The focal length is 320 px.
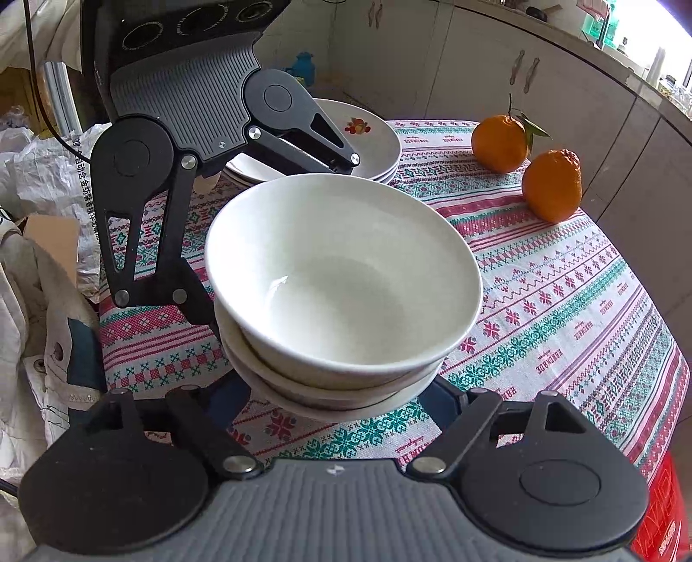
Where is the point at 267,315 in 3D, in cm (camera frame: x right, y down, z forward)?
(-2.9, 0.8, 13.7)

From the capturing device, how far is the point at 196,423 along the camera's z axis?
72 mm

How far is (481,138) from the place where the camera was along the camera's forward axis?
35.9 centimetres

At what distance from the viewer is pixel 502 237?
0.30 metres

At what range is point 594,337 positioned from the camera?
0.24m

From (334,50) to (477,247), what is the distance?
1.86 meters

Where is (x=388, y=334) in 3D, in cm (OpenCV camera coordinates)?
(2.3, 1.6, 13.7)

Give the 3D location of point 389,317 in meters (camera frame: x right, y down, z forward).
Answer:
(0.024, 0.009, 0.142)

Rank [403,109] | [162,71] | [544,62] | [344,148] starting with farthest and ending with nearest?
[403,109] → [544,62] → [344,148] → [162,71]

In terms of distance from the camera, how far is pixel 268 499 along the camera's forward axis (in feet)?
0.15

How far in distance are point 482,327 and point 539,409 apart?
169 mm

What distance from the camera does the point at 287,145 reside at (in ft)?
0.53

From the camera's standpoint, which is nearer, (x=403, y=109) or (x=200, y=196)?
(x=200, y=196)

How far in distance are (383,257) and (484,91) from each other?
116.4 centimetres

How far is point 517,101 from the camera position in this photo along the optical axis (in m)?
0.81

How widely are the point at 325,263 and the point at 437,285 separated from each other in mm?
54

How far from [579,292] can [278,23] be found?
1843mm

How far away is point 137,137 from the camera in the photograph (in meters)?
0.11

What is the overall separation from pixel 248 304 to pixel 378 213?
2.91 inches

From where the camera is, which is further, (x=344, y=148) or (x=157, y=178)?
(x=344, y=148)

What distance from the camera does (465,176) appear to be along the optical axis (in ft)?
1.17

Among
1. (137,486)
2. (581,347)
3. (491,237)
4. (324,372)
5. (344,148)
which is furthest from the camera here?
(491,237)

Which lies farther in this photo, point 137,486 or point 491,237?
point 491,237
